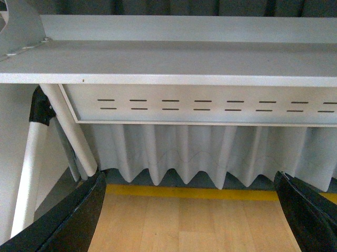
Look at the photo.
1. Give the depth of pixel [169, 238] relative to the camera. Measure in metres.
0.653 m.
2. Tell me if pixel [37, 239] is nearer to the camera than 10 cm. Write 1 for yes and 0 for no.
1
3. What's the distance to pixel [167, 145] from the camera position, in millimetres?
Looks like 762 mm.
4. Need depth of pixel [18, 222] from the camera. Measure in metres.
I'd estimate 0.434 m.
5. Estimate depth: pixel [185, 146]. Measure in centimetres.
It's roughly 72.9 cm from the lens.
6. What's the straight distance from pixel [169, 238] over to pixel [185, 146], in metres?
Around 0.298 m.
